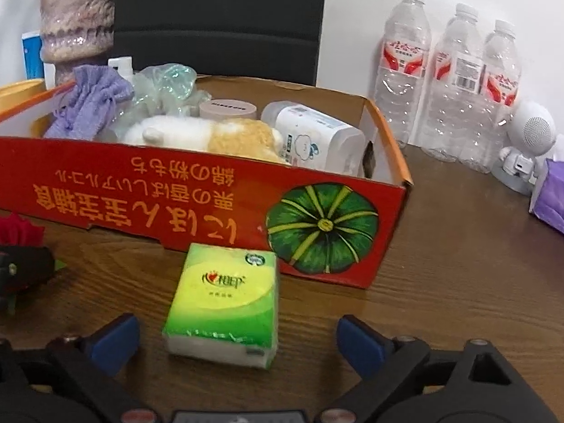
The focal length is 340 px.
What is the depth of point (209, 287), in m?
0.161
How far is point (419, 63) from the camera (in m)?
0.333
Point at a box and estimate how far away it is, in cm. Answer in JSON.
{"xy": [177, 198], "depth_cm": 18.5}
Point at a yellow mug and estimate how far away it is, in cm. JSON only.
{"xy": [5, 97], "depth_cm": 31.0}
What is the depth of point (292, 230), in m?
0.179
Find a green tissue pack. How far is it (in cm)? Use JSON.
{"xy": [223, 313], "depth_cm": 14.9}
